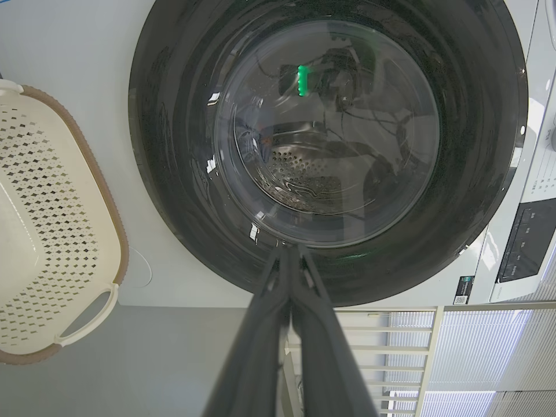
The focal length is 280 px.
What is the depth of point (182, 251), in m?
0.466
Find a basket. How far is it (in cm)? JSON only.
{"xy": [29, 248], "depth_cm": 41.2}
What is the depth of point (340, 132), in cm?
37.0
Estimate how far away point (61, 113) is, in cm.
34.5
